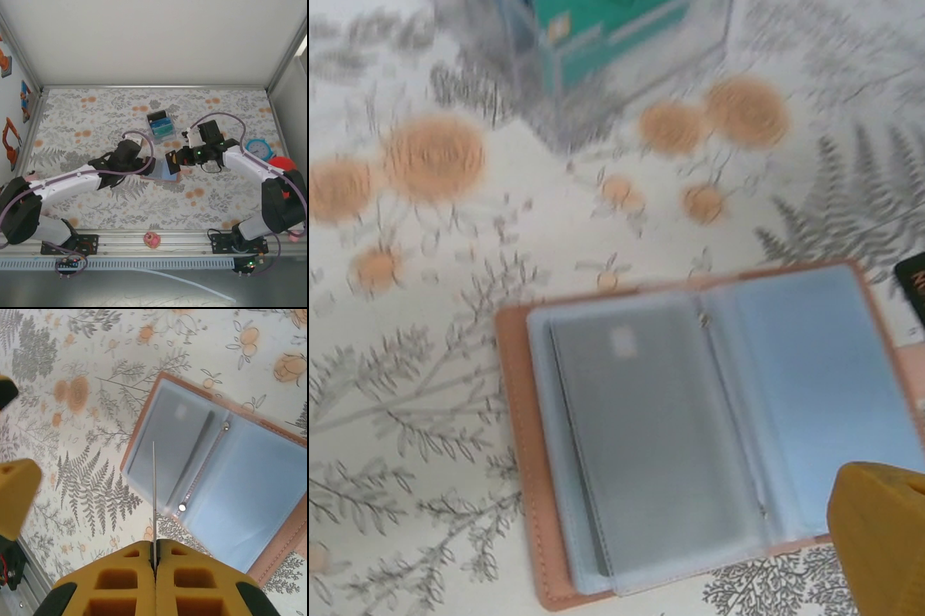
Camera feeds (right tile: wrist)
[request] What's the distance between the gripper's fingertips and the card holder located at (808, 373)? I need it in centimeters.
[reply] ~15.8 centimeters
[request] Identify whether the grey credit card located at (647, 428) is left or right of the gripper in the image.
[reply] right
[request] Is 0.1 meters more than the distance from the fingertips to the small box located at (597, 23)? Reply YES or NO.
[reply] NO
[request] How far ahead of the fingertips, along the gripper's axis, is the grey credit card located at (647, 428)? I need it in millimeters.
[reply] ~88 millimeters
